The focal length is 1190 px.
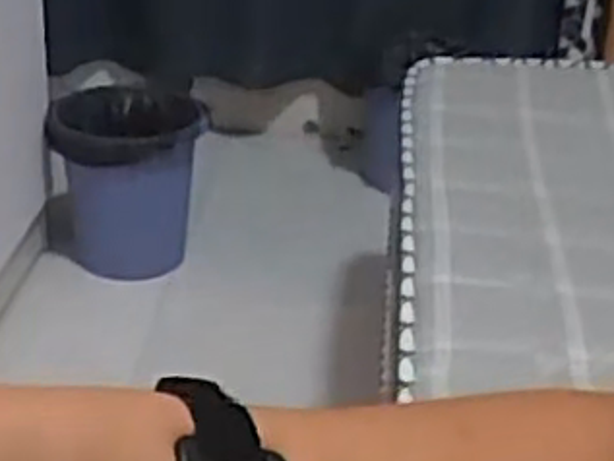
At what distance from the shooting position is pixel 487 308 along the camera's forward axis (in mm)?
1042

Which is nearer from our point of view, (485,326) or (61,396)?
(61,396)

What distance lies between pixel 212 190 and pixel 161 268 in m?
0.22

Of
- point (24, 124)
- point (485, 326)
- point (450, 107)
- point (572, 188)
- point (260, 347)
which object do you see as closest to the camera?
point (485, 326)

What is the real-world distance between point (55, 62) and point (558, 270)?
3.753ft

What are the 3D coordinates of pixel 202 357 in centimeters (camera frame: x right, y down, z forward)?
(-15.6, 19.0, 177.5)

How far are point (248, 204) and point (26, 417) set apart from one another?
167.4 centimetres

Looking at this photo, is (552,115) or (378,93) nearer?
(552,115)

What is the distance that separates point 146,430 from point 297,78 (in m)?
1.95

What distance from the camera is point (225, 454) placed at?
0.32 m

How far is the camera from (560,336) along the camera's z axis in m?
1.01

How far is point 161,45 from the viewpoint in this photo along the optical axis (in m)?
2.05

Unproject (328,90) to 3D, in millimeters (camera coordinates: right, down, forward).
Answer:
(38, -252, 2141)

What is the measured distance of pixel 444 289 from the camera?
106.5 cm

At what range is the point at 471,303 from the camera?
1.05 metres

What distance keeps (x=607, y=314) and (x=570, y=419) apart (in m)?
0.68

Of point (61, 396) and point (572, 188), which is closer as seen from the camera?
point (61, 396)

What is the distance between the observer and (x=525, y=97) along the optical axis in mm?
1520

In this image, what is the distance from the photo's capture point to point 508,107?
149.0cm

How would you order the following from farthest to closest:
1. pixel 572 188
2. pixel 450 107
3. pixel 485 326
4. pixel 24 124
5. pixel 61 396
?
pixel 24 124 > pixel 450 107 > pixel 572 188 > pixel 485 326 > pixel 61 396

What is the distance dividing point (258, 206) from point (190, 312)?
0.835 feet

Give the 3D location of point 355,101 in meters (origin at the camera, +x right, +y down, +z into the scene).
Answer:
(0.086, -0.230, 2.130)

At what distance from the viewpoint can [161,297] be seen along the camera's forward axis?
1.80m
